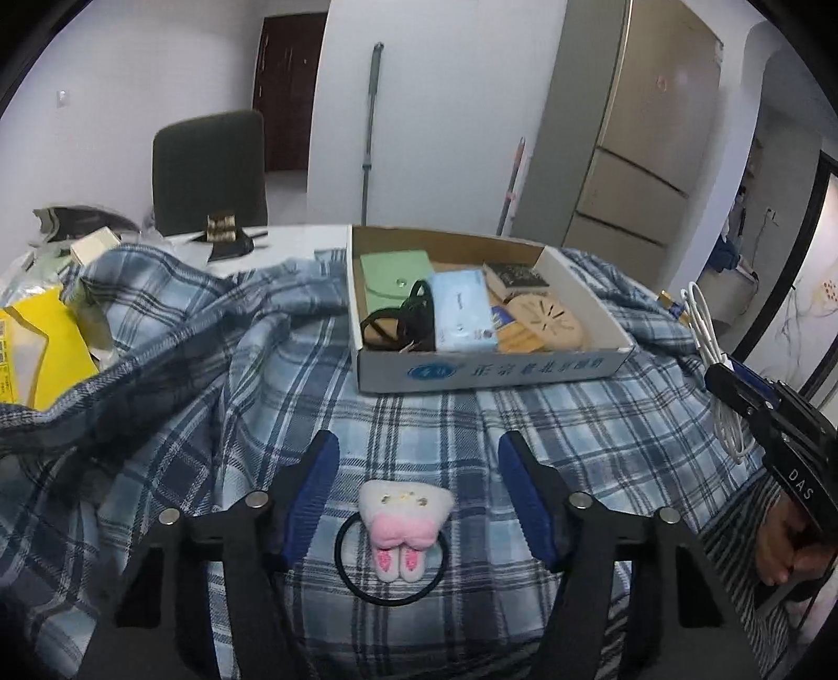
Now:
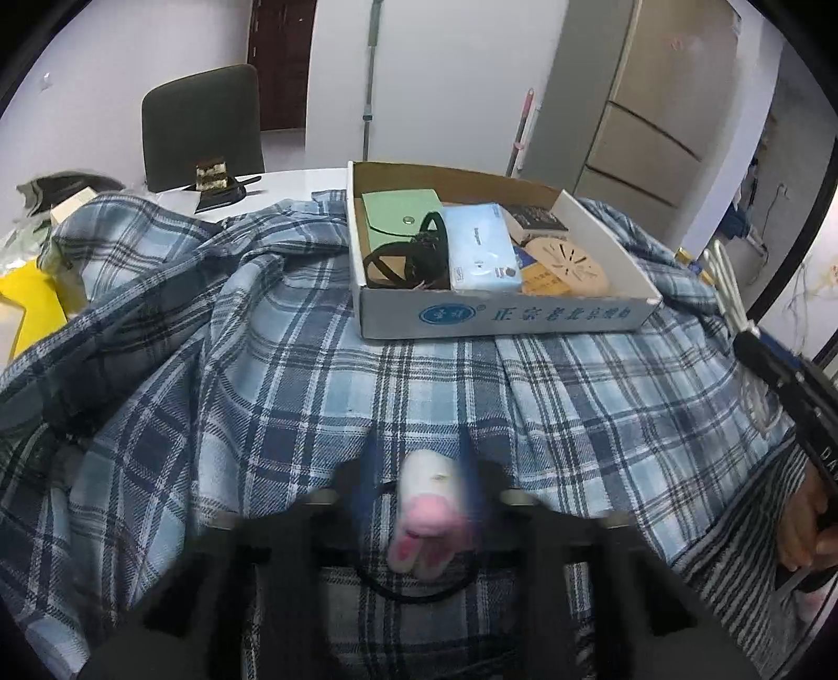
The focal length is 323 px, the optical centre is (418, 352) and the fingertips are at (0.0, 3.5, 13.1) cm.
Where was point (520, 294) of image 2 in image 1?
[495, 353]
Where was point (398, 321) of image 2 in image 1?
[390, 378]
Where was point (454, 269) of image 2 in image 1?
[438, 332]
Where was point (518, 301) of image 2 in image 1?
[494, 359]
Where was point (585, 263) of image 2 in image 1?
[563, 317]
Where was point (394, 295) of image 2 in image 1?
[386, 357]
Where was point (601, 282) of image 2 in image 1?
[575, 335]
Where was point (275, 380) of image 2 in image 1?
[284, 425]
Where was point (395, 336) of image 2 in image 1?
[388, 390]
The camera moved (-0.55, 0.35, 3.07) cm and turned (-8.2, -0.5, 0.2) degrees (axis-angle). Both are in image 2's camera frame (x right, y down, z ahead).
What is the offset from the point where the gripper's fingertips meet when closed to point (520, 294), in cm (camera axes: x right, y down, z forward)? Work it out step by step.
Same point in image 1: (495, 353)
Lens distortion: too large to triangulate
Estimated depth ~ 16.8 cm
Right of the camera ~ 5.6 cm
Down from the camera ~ -3.2 cm
Offset = (right, down, depth) - fingertips = (5.6, -3.2, 16.8) - (0.0, 3.5, 13.1) = (5.6, -6.7, 3.7) cm
Between the fingers? no
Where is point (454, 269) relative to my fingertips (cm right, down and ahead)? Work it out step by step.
Same point in image 1: (438, 332)
Lens distortion: too large to triangulate
Estimated depth ~ 18.2 cm
Right of the camera = (x - centre x) * depth / focal length = (454 - 418) * 18.2 / 323 = 2.0 cm
Down from the camera = (y - centre y) * depth / focal length = (269 - 352) * 18.2 / 323 = -4.7 cm
Offset = (right, down, depth) - fingertips = (2.0, -4.7, 18.2) - (0.0, 3.5, 13.1) = (2.0, -8.2, 5.1) cm
Between the fingers? no
